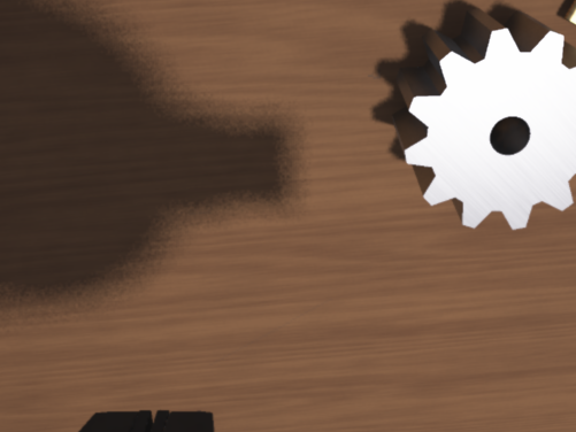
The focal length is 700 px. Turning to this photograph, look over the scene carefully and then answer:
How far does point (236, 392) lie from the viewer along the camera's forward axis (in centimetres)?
19.2

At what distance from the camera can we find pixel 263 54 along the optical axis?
152 millimetres

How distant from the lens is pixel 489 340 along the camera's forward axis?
18.3cm

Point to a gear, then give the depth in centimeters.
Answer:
(490, 92), 13.0 centimeters

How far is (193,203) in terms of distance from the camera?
0.17m

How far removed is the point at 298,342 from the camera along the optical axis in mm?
184

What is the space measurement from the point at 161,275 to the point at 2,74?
2.28 inches

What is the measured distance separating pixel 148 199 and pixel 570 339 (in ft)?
0.38

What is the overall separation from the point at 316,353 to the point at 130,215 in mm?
60

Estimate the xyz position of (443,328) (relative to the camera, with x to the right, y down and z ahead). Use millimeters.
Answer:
(41, 30, 181)

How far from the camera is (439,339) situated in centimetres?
18.3

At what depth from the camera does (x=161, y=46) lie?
0.15 meters

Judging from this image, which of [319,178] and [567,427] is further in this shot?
[567,427]

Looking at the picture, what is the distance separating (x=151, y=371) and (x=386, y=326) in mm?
64

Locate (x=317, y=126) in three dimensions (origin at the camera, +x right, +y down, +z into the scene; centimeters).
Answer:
(0.7, -2.0, 15.9)

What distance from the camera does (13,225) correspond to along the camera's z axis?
172 mm
